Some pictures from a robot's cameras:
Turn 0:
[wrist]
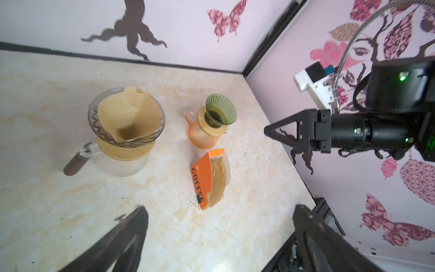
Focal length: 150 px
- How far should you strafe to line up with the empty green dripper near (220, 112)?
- 0.9 cm right
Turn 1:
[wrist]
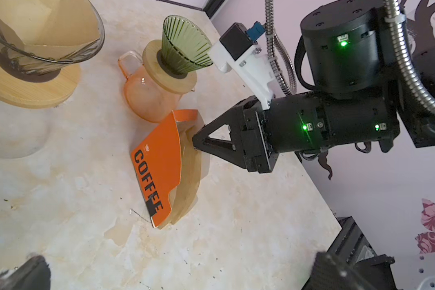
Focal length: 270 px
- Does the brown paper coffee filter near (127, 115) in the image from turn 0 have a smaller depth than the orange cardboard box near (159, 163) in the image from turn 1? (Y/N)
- Y
